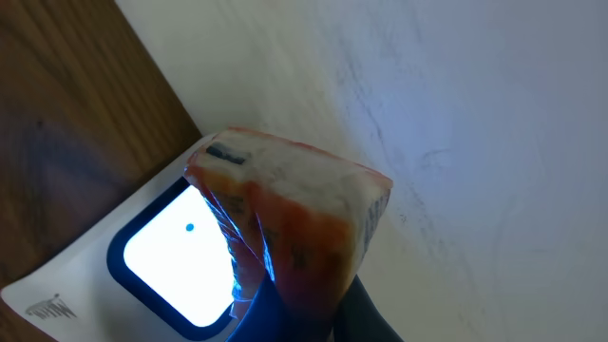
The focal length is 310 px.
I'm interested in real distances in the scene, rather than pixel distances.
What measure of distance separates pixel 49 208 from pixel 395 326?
27.3 centimetres

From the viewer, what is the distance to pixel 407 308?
0.26m

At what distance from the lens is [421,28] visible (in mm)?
150

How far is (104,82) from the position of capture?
7.97 inches

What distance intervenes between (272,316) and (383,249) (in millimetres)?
187

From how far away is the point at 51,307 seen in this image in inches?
4.77

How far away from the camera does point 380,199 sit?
80 millimetres

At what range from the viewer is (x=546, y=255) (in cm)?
18.3

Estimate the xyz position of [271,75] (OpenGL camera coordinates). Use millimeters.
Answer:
(-19, 60, -196)

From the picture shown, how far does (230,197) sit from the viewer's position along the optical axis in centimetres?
8.2

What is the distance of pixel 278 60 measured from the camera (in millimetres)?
188

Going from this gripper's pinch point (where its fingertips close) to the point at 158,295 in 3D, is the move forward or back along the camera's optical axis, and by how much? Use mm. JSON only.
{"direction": "forward", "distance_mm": 45}

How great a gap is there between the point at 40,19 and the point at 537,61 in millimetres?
270

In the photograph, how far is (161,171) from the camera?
218 mm

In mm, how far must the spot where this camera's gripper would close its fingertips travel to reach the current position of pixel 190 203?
79

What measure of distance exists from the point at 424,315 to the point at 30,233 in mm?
274

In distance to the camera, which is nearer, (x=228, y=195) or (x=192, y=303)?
(x=228, y=195)

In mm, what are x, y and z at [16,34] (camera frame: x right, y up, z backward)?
(-161, 76, -173)

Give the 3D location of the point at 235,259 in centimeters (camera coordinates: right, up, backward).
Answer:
(-2.1, -2.9, -9.8)

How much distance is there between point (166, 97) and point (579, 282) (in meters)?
0.30

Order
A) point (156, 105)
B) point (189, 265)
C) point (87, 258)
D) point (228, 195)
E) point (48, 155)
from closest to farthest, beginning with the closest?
1. point (228, 195)
2. point (87, 258)
3. point (189, 265)
4. point (48, 155)
5. point (156, 105)

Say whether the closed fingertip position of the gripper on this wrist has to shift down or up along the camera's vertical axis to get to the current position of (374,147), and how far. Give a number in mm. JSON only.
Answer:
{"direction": "up", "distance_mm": 49}

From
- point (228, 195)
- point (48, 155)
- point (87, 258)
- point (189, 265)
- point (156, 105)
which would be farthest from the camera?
point (156, 105)

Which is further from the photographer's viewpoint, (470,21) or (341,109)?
(341,109)

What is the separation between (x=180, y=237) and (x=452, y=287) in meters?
0.19

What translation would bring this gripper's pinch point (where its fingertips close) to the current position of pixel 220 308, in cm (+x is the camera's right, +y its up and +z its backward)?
(-4.1, -3.6, -6.3)

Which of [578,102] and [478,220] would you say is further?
[478,220]
